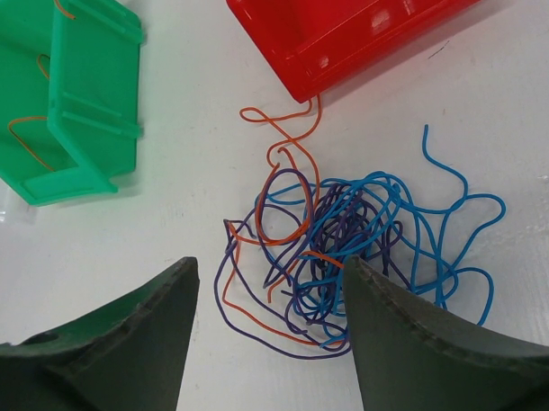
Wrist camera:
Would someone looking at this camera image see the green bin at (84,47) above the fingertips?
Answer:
Yes.
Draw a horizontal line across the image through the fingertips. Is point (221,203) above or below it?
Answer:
In the image, point (221,203) is above the fingertips.
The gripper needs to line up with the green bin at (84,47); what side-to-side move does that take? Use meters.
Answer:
Maybe 0.145 m left.
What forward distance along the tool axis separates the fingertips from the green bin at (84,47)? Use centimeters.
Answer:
Around 20.8 cm to go.
